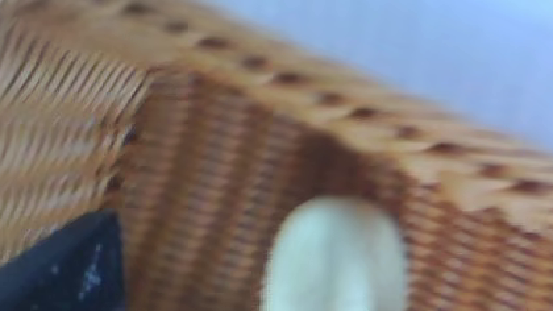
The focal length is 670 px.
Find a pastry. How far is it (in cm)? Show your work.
Position in the image: (333, 287)
Edge pixels: (261, 291), (407, 291)
Size in the image = 407 − 261 = 146 px
True size ≈ 5.7 cm
Depth = focal length × true size ÷ size in the image = 670 × 5.7 ÷ 146 = 26.2 cm
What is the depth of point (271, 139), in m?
0.265
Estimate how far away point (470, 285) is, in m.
0.265
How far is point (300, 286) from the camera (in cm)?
25.2
